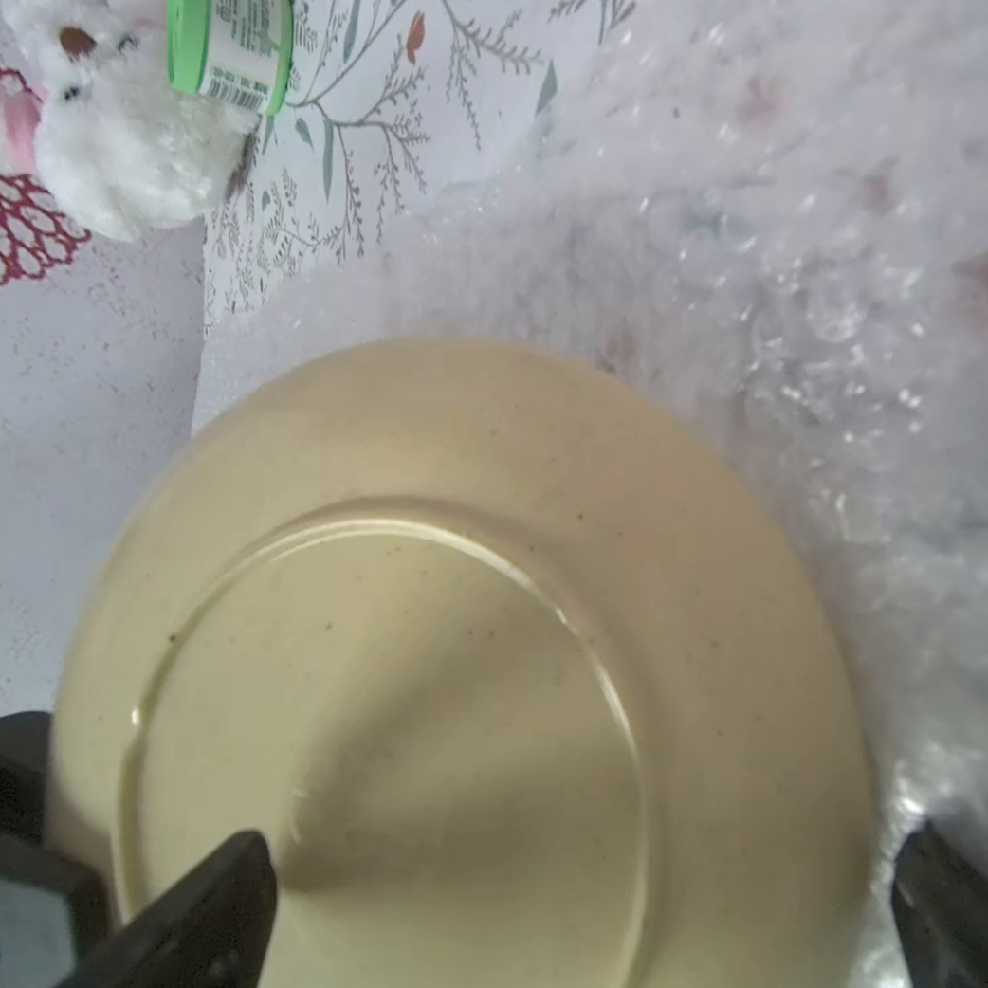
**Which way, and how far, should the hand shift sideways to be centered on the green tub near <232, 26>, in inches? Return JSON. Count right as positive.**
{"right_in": -7.5}

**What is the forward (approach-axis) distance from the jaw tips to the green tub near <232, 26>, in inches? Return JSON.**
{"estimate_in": 13.6}

